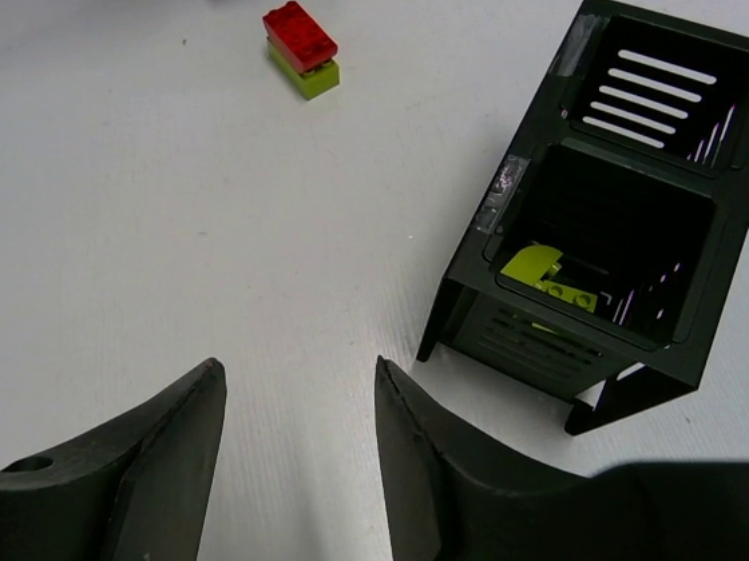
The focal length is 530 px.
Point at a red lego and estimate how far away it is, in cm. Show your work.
Location: (298, 38)
Opposite edges: (279, 53), (314, 21)
Span in pixels = sqrt((314 - 279)**2 + (53 - 21)**2) = 47 px
Actual span ~ 3.5 cm
Distance = focal length * actual span / span in pixels = 530 * 3.5 / 47 = 39.5 cm
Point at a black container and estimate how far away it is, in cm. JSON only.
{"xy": [622, 175], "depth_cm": 24.1}
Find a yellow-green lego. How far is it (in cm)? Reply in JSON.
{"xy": [318, 79], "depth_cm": 41.7}
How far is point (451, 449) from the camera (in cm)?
8.4
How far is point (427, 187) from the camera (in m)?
0.391
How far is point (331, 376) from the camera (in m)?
0.344
